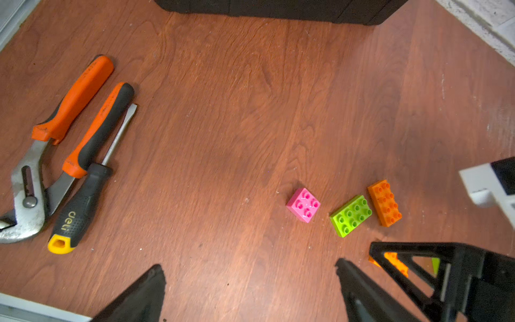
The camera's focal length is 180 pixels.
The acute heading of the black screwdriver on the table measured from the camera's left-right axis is 71 deg.
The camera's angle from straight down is 19 deg.
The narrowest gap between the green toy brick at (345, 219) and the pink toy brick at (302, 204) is 0.033 metres.
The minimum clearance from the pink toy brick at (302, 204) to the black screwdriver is 0.208 metres.
